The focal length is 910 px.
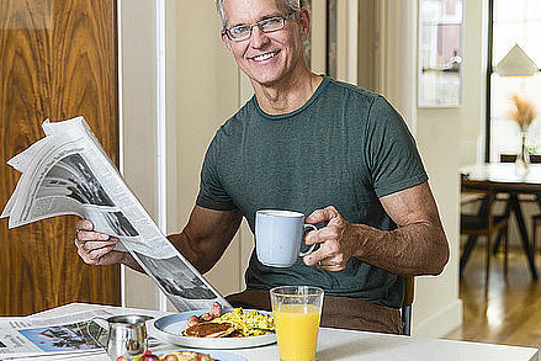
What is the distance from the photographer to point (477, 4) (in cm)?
873

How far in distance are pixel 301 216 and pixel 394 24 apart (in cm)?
335

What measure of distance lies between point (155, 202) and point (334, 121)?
0.82m

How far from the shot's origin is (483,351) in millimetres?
1504

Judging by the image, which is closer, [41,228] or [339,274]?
[339,274]

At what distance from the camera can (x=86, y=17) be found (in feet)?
8.05

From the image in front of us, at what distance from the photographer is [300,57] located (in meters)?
2.03

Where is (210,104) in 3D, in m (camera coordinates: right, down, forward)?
(-0.21, -0.26, 3.13)

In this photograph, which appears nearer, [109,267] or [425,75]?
[109,267]

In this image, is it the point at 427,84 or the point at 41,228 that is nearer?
the point at 41,228

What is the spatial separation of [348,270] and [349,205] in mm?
144

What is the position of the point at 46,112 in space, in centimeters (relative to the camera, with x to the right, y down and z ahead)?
(-63, -19, 254)

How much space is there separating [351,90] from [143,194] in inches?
31.7

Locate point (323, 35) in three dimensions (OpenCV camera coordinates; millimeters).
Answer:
(216, -593, 3722)

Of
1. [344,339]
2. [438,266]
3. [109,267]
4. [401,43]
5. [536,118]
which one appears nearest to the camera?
[344,339]

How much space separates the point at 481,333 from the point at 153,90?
3262mm

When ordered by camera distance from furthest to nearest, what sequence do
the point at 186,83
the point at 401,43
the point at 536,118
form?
the point at 536,118 > the point at 401,43 > the point at 186,83

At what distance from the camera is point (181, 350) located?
1.46m

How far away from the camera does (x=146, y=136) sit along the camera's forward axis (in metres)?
2.58

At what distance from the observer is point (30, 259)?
260 cm

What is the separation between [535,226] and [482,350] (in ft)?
18.9

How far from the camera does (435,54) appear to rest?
5001mm

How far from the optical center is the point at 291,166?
6.71 ft
